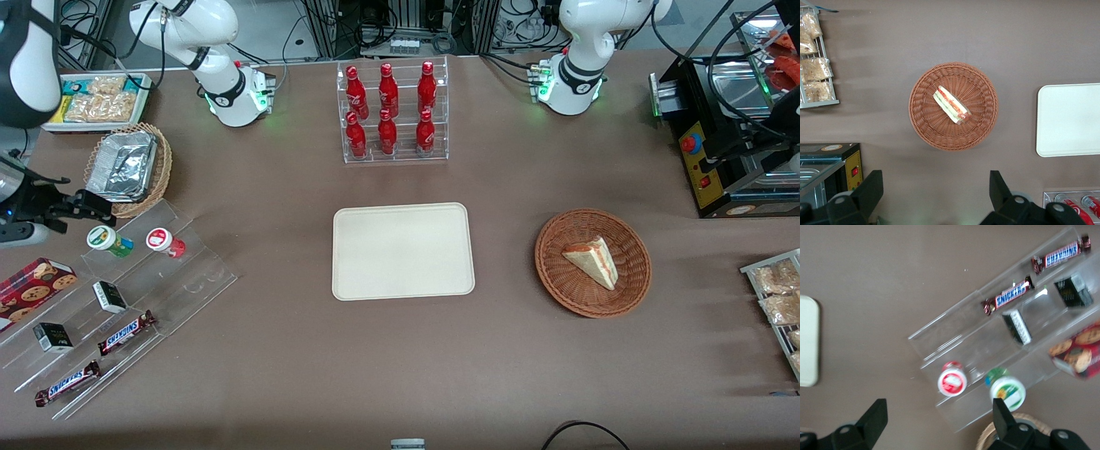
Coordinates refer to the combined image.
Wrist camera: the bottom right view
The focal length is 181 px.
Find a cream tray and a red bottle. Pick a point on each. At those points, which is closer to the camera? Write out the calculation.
Cream tray: at (808, 340), depth ≈ 52.8 cm
Red bottle: at (952, 379), depth ≈ 36.0 cm
Comparison: 36.0 < 52.8
Answer: red bottle
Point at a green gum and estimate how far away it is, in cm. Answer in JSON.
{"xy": [1007, 392], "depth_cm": 30.0}
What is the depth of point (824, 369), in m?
0.540
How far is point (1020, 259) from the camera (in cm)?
49.6
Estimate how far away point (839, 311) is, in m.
0.520
